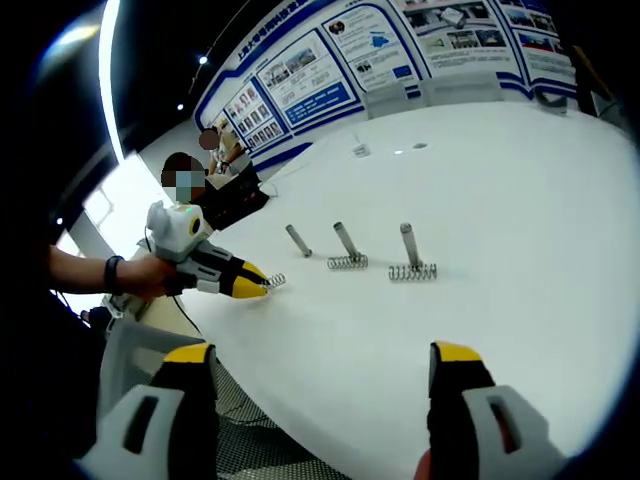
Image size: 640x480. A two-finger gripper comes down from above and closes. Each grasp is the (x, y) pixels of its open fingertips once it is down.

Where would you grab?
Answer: [[335, 246], [360, 238]]

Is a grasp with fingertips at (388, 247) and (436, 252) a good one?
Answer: Yes

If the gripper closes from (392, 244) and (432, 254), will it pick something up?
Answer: Yes

